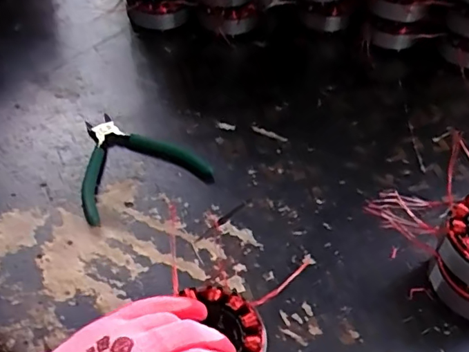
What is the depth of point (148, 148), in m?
0.509
